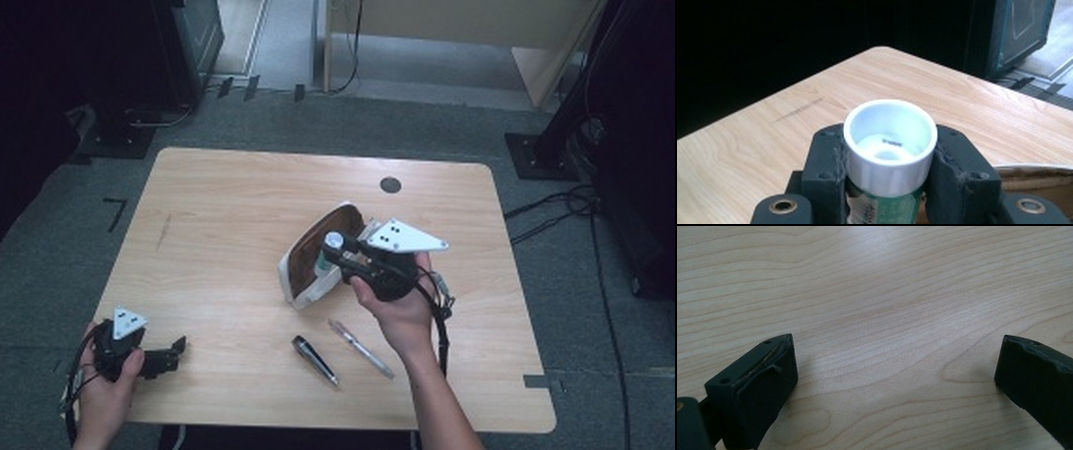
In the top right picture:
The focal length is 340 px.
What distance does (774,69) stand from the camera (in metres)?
1.167

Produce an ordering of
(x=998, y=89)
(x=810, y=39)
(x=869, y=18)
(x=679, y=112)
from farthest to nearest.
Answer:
(x=869, y=18), (x=810, y=39), (x=679, y=112), (x=998, y=89)

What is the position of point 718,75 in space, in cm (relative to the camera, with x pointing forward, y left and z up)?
(101.9, 47.9, 11.2)

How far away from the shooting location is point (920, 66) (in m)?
0.593

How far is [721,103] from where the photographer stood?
1053 millimetres

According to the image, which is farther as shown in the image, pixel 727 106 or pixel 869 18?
pixel 869 18

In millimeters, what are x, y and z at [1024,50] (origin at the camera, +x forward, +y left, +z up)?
(1780, -755, 311)

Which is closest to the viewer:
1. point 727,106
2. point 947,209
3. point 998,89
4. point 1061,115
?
point 947,209

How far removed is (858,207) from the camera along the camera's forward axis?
0.095 metres

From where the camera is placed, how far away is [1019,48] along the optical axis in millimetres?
1743

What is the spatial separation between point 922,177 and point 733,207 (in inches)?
12.84

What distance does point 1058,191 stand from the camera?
23.8 centimetres

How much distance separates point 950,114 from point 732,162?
0.296 meters

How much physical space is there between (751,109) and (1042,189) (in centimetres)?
42.1

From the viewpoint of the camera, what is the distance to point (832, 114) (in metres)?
0.491

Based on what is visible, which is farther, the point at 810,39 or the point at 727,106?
the point at 810,39

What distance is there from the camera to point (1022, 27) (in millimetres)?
1689

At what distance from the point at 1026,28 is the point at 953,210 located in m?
1.852

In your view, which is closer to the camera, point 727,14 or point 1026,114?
point 1026,114

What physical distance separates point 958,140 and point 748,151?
39.2 centimetres

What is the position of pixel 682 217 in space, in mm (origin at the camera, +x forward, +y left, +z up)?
(351, 209, -114)

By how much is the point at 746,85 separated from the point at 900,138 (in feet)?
3.573

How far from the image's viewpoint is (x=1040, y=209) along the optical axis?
0.232 feet
